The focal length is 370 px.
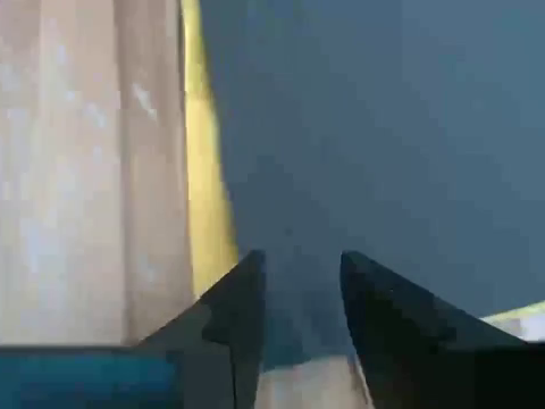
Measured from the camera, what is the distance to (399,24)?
0.173 m

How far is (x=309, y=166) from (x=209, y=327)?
88mm

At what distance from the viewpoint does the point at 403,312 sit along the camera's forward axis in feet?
0.224

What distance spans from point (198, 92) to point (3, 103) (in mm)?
61

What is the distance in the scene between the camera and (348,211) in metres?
0.136

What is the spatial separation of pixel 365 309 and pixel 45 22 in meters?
0.142

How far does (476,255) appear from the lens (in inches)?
5.69

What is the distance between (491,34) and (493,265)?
0.121 m

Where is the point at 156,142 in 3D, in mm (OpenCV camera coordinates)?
(-40, -21, 126)

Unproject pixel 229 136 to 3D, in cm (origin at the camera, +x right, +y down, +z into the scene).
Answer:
(-1.5, -2.4, 13.4)

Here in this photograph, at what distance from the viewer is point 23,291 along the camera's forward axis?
98mm

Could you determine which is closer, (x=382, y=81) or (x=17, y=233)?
(x=17, y=233)

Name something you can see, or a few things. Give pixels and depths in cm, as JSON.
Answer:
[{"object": "dark sheet", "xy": [422, 148], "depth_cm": 15.4}]

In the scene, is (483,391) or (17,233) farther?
(17,233)

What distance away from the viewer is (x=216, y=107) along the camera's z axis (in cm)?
13.8

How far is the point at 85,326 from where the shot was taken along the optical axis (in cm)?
10.0

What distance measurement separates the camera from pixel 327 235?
0.430ft

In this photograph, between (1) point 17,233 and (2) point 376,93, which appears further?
(2) point 376,93
